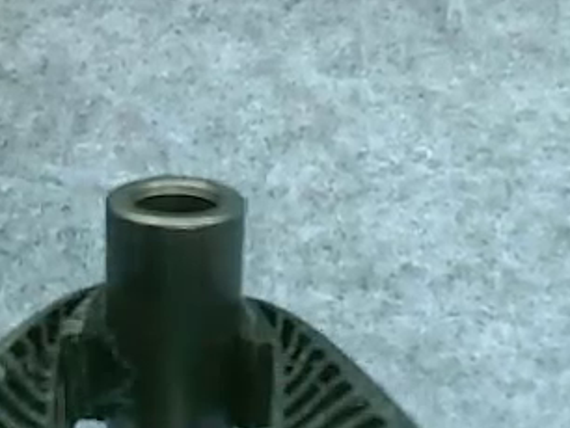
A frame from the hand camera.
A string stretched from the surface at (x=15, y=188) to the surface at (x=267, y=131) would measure 6.1 centimeters.
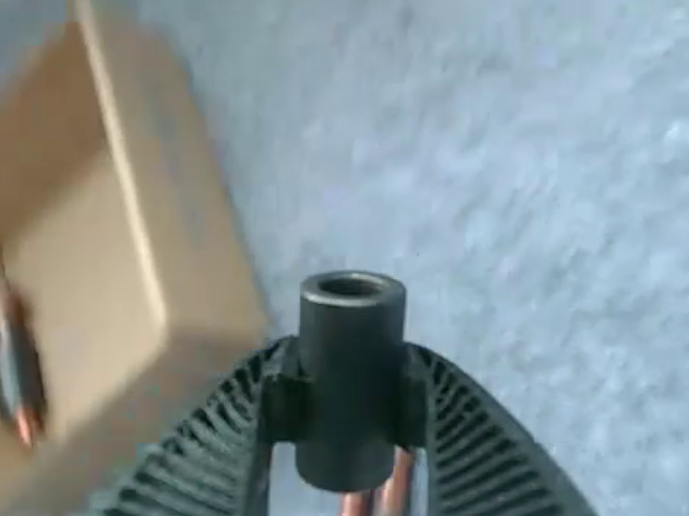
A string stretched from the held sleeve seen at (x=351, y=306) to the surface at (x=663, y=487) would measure 10.9 centimeters.
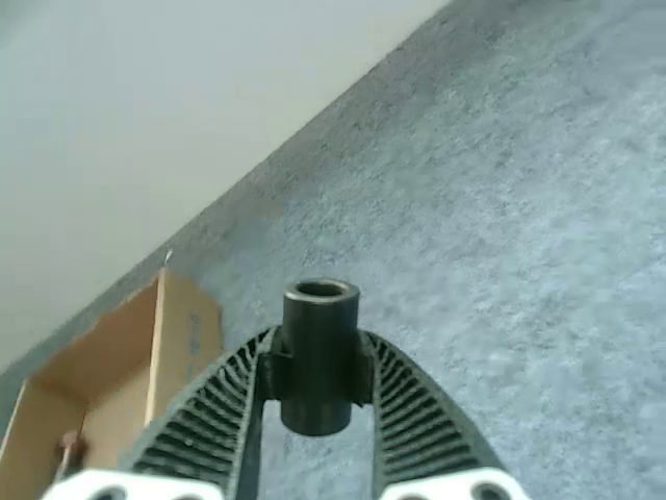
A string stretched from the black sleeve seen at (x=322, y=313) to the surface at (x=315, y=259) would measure 20.7 centimeters.
